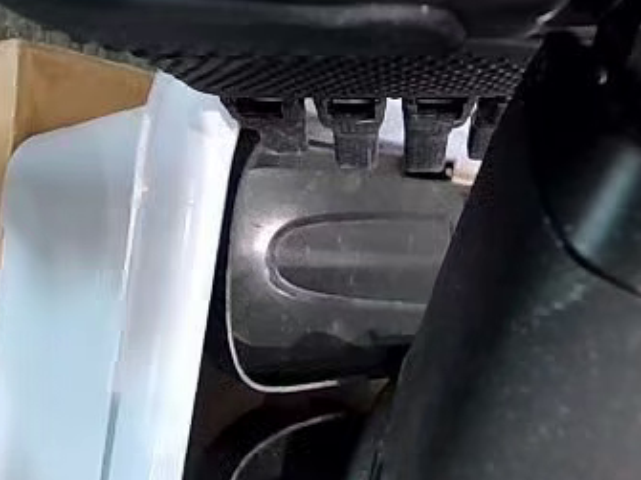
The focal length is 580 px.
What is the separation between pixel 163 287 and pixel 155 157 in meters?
0.054

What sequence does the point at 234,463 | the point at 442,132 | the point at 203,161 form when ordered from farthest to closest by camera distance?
the point at 234,463
the point at 203,161
the point at 442,132

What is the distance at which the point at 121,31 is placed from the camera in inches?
2.69

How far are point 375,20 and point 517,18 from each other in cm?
1.6

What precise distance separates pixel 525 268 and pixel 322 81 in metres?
0.048

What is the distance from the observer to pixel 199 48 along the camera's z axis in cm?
7.3

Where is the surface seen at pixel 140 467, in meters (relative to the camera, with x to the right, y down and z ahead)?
(-0.073, 0.094, 0.262)

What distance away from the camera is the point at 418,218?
0.347 meters

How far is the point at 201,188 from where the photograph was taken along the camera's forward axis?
24.1 centimetres

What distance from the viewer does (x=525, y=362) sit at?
67mm

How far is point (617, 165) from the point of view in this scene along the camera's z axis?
0.055 metres

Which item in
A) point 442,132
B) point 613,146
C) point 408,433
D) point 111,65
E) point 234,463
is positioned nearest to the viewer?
point 613,146

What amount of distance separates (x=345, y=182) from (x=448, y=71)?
0.766ft

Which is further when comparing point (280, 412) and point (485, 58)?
point (280, 412)

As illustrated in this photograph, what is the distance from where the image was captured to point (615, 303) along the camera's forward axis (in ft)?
0.195

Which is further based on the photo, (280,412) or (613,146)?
(280,412)

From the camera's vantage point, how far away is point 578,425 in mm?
68

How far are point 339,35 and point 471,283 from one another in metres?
0.034

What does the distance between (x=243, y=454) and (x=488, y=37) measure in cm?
27.6

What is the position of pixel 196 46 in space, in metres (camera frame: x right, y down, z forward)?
(-0.015, -0.024, 0.072)

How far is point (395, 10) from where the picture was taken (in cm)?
6.0

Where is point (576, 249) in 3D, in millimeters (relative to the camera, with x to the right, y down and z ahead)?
(27, 1, 59)
